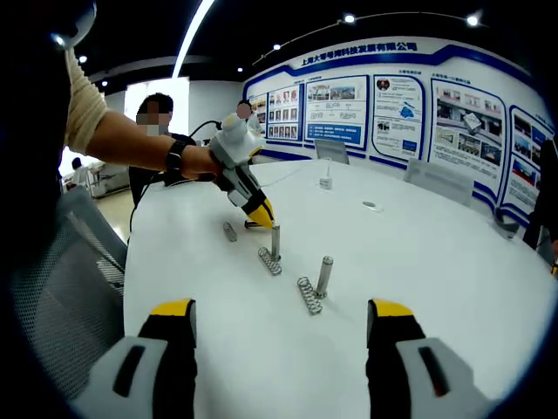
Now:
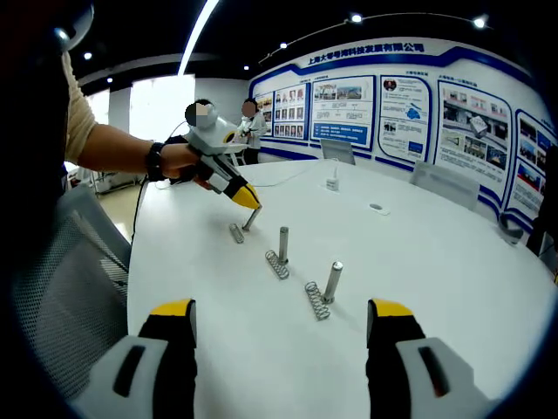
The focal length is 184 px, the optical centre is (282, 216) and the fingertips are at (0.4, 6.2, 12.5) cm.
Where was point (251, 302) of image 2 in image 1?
[245, 298]
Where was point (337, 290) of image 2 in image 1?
[329, 284]
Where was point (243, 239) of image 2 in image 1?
[236, 237]
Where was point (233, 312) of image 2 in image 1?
[227, 308]
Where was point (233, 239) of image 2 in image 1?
[227, 238]
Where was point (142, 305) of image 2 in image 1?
[139, 306]
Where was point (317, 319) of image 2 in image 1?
[310, 314]
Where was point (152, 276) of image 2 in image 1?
[148, 275]
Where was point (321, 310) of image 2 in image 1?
[313, 304]
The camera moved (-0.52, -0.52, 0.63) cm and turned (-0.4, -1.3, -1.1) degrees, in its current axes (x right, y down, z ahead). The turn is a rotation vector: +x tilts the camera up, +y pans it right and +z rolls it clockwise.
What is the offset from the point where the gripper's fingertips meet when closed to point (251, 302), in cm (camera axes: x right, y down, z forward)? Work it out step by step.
Same point in image 1: (245, 298)
Lens distortion: small
Corrected for the turn = (245, 298) rotated by (0.4, 1.3, 1.1) degrees = (248, 295)
Shift in y = 295 - 302 = -7 px, too small to triangulate
Estimated depth ≈ 19.8 cm
Right of the camera ≈ -3.6 cm
Down from the camera ≈ 10.2 cm
From the fingertips = (right, down, depth) - fingertips = (-3.6, 10.2, 19.8) - (0.4, 6.2, 12.5) = (-4.0, 4.0, 7.3) cm
Would the fingertips close on that exact spot? no
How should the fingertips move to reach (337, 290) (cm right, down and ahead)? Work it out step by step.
Same point in image 1: (329, 284)
Lens distortion: small
Corrected for the turn = (329, 284) rotated by (0.4, 1.3, 1.1) degrees = (332, 284)
Shift in y = 284 - 290 = -6 px, too small to triangulate
Estimated depth ≈ 21.8 cm
Right of the camera ≈ 7.2 cm
Down from the camera ≈ 9.6 cm
From the fingertips = (right, down, depth) - fingertips = (7.2, 9.6, 21.8) - (0.4, 6.2, 12.5) = (6.8, 3.4, 9.3) cm
Would the fingertips close on that exact spot? no
